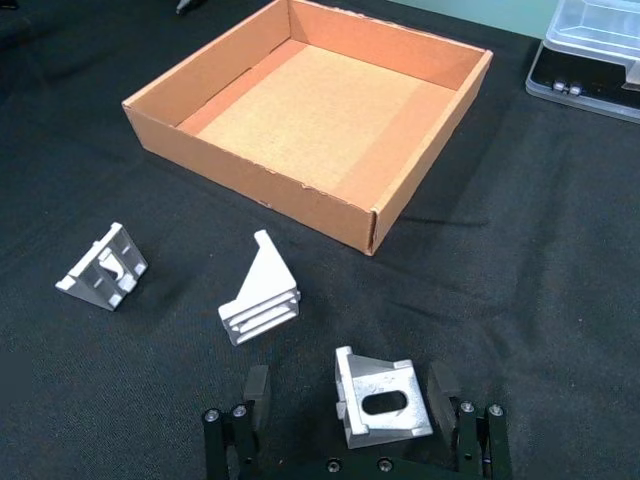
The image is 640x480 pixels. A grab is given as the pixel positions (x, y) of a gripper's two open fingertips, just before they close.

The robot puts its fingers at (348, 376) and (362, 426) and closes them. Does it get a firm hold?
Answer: No

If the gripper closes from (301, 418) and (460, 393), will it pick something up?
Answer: Yes

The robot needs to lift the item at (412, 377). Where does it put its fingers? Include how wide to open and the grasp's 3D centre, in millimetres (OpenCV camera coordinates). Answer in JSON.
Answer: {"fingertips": [[316, 405], [440, 390]], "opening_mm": 60, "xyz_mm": [29, 75, 188]}

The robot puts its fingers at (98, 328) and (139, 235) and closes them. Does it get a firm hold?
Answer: Yes

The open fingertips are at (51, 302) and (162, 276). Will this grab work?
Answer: No

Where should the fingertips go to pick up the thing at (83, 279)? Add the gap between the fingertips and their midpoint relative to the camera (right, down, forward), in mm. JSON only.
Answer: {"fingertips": [[70, 320], [153, 236]], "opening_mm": 63, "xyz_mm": [-116, 20, 222]}

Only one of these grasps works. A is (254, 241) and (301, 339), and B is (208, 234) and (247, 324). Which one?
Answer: A

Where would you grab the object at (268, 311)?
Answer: [[229, 248], [297, 353]]

